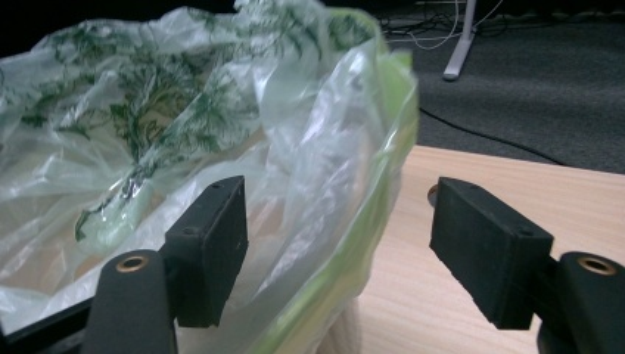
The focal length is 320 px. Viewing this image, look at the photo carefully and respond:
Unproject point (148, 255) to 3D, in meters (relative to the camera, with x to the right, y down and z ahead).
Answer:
(-0.034, 0.016, 0.066)

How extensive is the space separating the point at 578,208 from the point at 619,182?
0.066 metres

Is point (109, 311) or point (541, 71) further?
point (541, 71)

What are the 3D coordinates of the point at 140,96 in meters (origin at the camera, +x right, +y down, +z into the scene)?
(-0.117, -0.055, 0.219)

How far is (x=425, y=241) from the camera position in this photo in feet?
1.207

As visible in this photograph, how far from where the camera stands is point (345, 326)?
0.319m

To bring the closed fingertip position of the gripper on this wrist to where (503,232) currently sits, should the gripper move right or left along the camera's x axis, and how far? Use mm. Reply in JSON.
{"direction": "right", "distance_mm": 34}

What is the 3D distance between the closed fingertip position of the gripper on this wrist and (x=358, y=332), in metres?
0.255

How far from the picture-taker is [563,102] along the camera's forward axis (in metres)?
1.341

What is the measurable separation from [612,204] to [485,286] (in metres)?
0.404

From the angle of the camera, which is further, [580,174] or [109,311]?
[580,174]

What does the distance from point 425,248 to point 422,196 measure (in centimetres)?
7.4

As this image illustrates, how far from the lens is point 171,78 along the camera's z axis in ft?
0.713

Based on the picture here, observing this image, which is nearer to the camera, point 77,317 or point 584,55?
point 77,317

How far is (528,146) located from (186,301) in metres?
1.445

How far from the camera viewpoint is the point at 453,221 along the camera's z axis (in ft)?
0.299

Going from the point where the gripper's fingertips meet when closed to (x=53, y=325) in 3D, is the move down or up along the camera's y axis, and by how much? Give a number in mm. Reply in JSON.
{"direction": "down", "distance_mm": 21}

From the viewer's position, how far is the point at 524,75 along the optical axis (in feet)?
4.924

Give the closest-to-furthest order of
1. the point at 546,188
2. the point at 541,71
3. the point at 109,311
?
the point at 109,311 < the point at 546,188 < the point at 541,71

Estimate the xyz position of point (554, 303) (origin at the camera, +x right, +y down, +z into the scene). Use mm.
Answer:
(48, 25, 63)

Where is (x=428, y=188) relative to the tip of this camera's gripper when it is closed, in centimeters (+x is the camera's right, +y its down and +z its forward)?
(14.3, 0.8, 30.5)

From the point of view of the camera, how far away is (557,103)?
4.404ft

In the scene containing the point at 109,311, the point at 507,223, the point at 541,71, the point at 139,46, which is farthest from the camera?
the point at 541,71

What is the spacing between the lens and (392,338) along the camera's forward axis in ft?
1.005

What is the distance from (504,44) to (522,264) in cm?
203.3

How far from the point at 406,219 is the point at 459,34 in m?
1.827

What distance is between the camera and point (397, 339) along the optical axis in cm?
30.5
